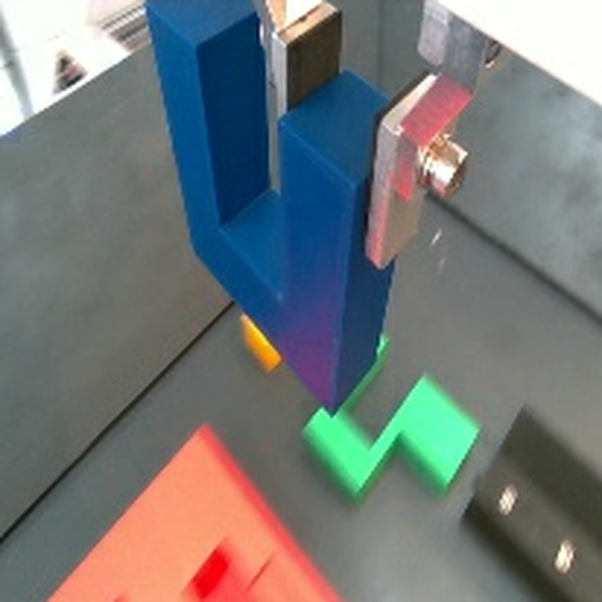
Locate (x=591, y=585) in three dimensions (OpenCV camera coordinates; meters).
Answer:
(0.224, 0.165, 0.346)

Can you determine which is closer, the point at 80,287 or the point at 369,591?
the point at 369,591

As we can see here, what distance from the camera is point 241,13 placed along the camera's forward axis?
17.3 centimetres

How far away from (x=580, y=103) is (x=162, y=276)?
0.456 metres

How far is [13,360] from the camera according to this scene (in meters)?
0.386

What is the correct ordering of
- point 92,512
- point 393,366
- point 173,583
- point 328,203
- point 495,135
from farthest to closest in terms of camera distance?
point 495,135 → point 393,366 → point 92,512 → point 173,583 → point 328,203

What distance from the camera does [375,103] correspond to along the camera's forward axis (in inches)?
5.85

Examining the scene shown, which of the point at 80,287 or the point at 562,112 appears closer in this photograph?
the point at 80,287

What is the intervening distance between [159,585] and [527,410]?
0.309m

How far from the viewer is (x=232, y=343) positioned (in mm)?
475

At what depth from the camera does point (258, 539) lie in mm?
330

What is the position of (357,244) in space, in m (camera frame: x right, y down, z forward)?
(0.019, -0.014, 0.148)

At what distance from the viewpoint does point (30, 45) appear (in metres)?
0.487

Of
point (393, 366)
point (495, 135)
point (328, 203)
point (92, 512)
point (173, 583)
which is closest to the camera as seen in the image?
point (328, 203)

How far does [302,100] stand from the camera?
0.488 ft

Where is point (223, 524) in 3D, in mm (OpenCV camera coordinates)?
(-56, 121, 335)

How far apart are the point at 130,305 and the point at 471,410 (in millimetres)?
331

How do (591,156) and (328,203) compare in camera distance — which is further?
(591,156)

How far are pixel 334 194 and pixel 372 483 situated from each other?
29.5 cm

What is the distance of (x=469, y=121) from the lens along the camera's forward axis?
53.6 cm

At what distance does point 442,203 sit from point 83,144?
399 millimetres

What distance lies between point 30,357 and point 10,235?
0.079m

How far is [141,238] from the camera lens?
17.25 inches
